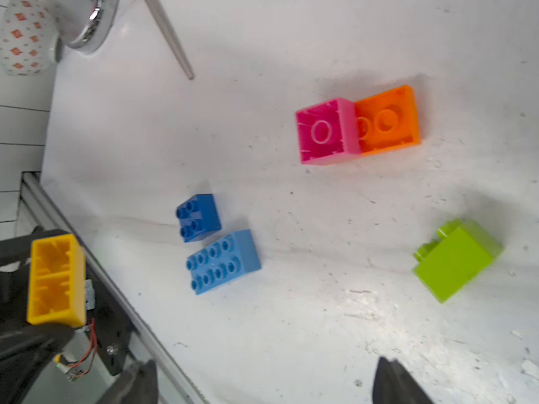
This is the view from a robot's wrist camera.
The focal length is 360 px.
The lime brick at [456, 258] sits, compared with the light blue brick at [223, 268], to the right in the photo.
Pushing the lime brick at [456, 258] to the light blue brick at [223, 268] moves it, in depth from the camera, farther
